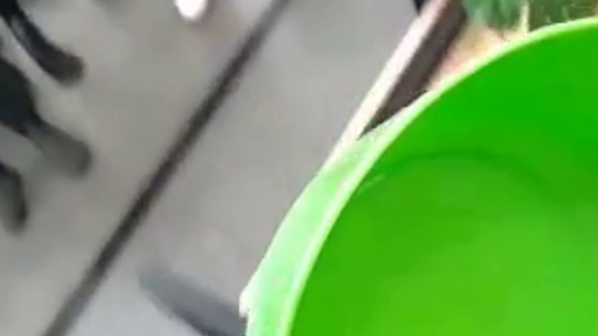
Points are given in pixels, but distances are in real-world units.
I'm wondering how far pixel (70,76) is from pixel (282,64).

I'd say 34.1 in.

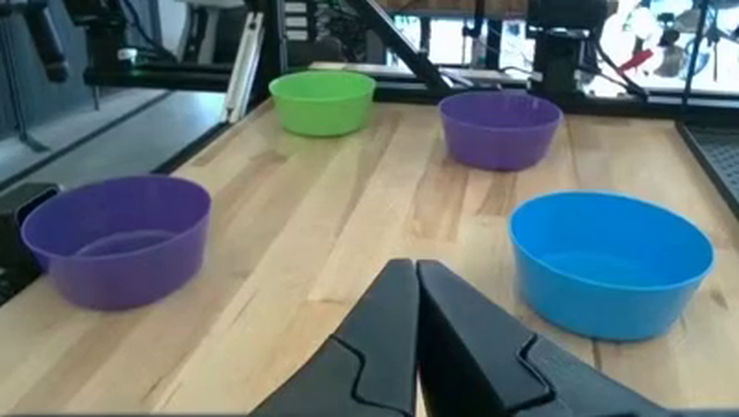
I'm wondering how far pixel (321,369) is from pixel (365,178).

I'd say 19.4 in.

